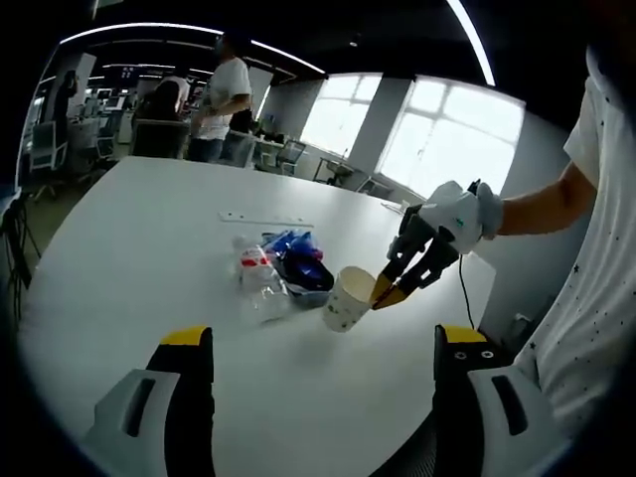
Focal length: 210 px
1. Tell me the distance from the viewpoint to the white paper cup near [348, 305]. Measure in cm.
The camera is 25.7 centimetres from the white paper cup near [348, 305].
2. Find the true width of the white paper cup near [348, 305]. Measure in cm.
5.4 centimetres wide.
